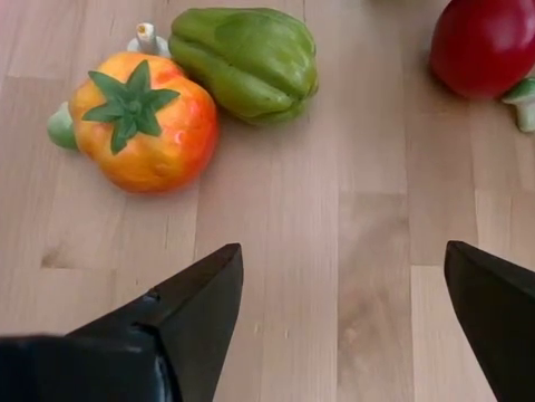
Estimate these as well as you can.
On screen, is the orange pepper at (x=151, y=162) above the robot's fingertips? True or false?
true
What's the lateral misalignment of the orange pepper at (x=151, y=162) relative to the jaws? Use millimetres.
92 millimetres left
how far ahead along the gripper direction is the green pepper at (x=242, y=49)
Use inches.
5.0 inches
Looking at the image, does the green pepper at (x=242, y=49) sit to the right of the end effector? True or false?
false
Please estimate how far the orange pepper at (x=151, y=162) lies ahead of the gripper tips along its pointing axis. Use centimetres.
9.2 centimetres
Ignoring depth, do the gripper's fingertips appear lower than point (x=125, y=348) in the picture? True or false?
false
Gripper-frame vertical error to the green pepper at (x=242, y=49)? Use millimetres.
64 millimetres up
